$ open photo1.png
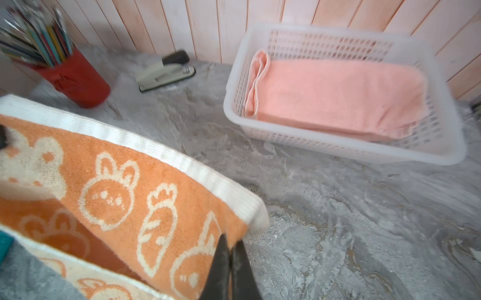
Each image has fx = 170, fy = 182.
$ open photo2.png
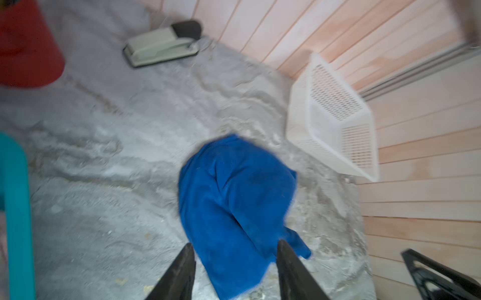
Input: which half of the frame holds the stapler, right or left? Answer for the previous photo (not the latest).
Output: left
